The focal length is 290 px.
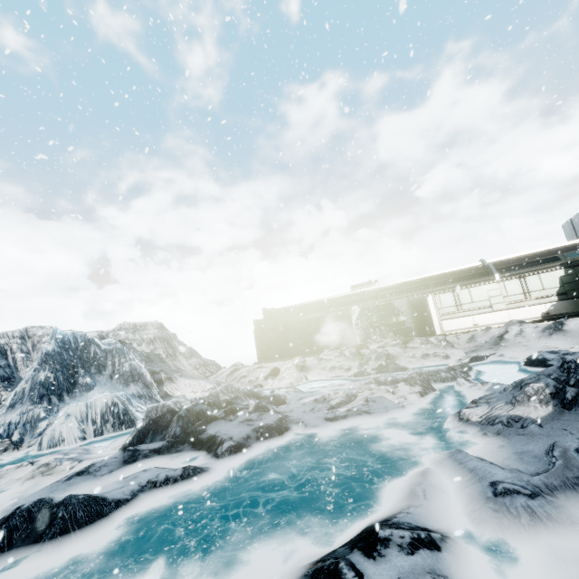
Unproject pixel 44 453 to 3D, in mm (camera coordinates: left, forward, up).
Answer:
(8050, 9523, -5402)

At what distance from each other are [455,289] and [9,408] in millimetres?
24309

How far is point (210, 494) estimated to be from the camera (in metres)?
5.12

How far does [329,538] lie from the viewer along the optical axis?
3.42 metres

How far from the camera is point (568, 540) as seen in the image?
8.96ft

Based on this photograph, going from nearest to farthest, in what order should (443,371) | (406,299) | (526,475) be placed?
1. (526,475)
2. (443,371)
3. (406,299)

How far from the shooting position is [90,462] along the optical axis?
7105 mm

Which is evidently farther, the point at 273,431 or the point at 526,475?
the point at 273,431

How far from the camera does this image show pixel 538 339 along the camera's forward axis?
13.2 metres

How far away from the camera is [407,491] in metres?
3.82

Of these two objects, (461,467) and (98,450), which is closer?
(461,467)

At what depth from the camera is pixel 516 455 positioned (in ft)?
13.6

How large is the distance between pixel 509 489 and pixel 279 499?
10.5 ft

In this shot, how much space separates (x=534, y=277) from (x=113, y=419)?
74.3 feet

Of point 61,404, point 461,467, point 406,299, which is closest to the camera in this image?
point 461,467

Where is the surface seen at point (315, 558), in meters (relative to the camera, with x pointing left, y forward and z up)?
(-0.26, 2.96, -2.75)

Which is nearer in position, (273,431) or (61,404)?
(273,431)

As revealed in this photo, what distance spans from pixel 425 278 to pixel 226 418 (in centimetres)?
1910

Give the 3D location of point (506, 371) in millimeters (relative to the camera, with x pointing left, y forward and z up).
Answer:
(-8332, 11133, -3148)

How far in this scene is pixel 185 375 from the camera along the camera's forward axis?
19.6 meters

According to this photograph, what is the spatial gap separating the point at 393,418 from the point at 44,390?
49.2ft

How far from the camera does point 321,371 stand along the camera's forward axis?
16.5 meters

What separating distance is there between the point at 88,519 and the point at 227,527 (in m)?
2.08
